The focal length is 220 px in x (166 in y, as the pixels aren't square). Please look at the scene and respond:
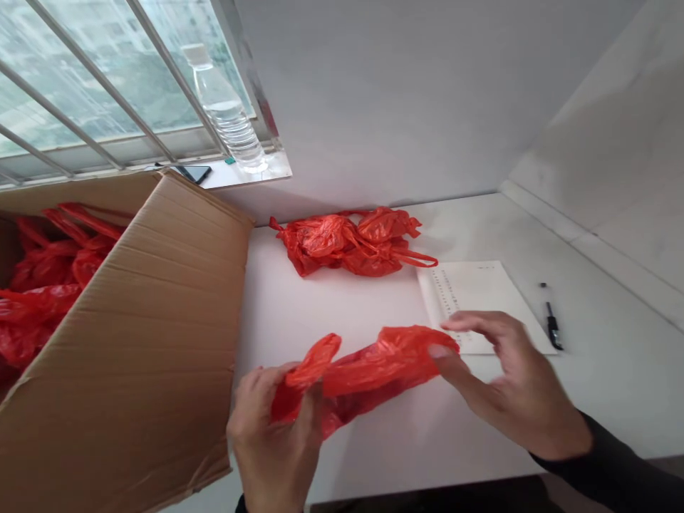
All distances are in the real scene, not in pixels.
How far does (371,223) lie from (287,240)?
17.4 cm

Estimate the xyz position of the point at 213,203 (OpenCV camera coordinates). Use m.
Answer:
(-0.246, -0.136, 0.413)

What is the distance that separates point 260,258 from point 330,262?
0.572 feet

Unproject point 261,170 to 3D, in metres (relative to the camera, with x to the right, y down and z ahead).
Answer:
(-0.176, -0.249, 0.478)

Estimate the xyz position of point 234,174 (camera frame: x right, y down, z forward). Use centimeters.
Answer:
(-23.3, -23.6, 47.2)

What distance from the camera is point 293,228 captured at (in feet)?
1.651

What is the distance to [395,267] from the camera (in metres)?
0.448

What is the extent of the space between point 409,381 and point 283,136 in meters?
0.557

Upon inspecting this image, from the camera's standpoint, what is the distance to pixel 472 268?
1.521 feet

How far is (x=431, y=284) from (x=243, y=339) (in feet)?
1.220

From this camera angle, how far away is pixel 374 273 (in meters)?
0.445

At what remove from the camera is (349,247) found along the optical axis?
1.458ft

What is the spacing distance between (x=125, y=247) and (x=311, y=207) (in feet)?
1.255

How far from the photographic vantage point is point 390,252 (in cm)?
43.1

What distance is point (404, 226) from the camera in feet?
1.523

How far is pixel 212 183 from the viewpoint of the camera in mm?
450

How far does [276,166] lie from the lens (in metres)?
0.486

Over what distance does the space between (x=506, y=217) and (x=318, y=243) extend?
474mm
